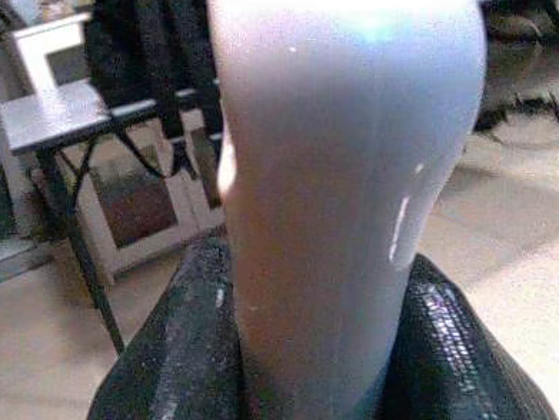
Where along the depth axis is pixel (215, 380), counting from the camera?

That's 6.0 cm.

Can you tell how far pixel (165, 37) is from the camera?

92.0 cm.

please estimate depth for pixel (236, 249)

6.0 cm from the camera.

